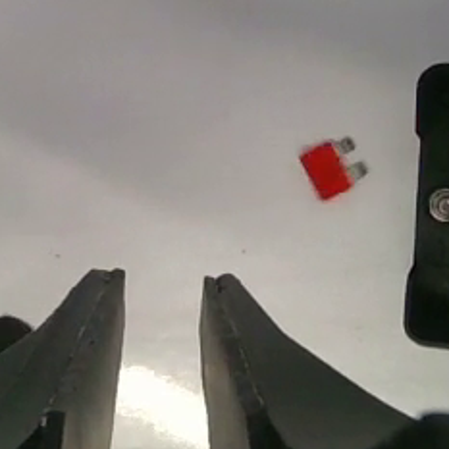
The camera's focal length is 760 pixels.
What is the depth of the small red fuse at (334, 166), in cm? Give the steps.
Actual size ≈ 1.8 cm
Opposite edges: (322, 142), (346, 189)
Apparent size = √((346 − 322)² + (189 − 142)²) = 53 px
Distance from the camera = focal length × actual size ÷ apparent size = 760 × 1.8 ÷ 53 = 25.8 cm
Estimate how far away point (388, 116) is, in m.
0.26
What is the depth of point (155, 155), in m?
0.29
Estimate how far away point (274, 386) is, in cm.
8.9
